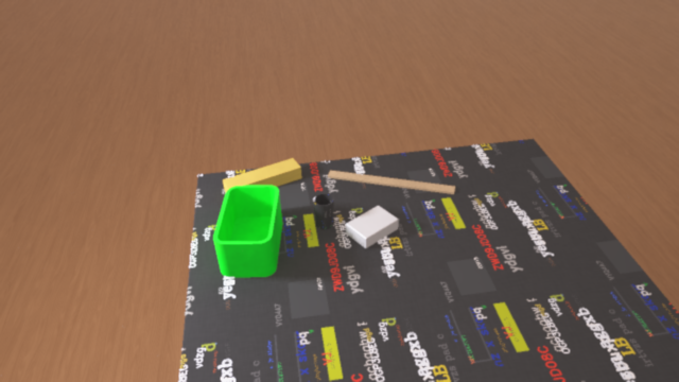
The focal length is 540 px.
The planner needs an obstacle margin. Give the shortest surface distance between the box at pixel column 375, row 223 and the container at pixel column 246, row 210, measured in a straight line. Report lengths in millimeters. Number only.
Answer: 100
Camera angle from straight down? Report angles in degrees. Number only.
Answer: 53
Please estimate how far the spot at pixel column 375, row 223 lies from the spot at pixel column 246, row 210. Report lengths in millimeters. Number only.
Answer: 203
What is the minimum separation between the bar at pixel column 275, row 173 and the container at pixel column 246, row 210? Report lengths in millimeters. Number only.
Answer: 48
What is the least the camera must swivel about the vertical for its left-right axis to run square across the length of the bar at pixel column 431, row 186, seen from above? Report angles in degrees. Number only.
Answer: 74
